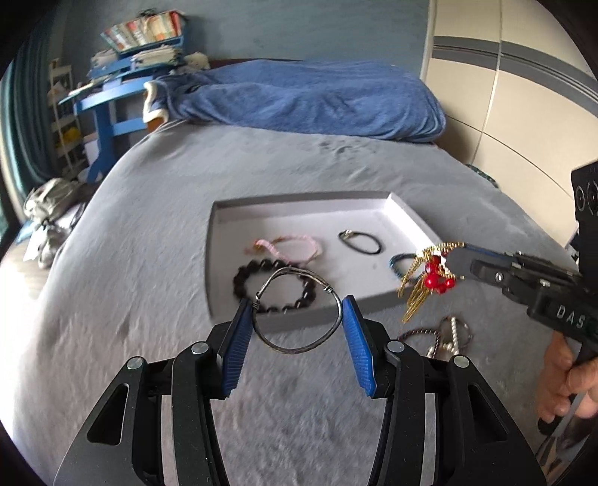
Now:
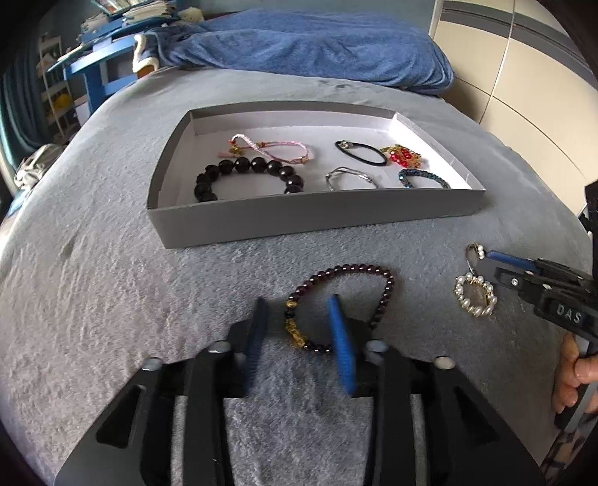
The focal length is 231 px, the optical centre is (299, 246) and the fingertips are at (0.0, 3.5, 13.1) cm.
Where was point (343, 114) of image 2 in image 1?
[344, 201]
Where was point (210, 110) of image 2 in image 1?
[232, 202]
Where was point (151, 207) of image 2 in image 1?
[211, 316]
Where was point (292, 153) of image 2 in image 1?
[305, 250]
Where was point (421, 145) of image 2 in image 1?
[410, 225]
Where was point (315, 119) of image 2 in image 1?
[321, 207]
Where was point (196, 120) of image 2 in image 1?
[219, 210]
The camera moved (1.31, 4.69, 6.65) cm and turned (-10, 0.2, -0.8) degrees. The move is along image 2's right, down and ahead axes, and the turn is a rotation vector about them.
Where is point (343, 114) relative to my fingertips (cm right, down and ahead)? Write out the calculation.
Same point in image 1: (344, 201)
Lens distortion: too large to triangulate
Estimated depth ≈ 27.0 cm
Right of the camera ≈ 6.0 cm
Down from the camera ≈ -17.8 cm
From the fingertips = (right, down, depth) - fingertips = (6.0, -17.8, 27.0) - (0.0, 3.5, 13.1) = (6.0, -21.3, 13.9) cm
Between the fingers? no
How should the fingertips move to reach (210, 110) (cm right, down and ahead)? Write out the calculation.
Same point in image 1: (232, 202)
Lens distortion: too large to triangulate
Estimated depth ≈ 22.5 cm
Right of the camera ≈ -10.5 cm
Down from the camera ≈ -16.2 cm
From the fingertips = (right, down, depth) - fingertips = (-10.5, -16.2, 22.5) - (0.0, 3.5, 13.1) = (-10.5, -19.7, 9.4) cm
Between the fingers? no
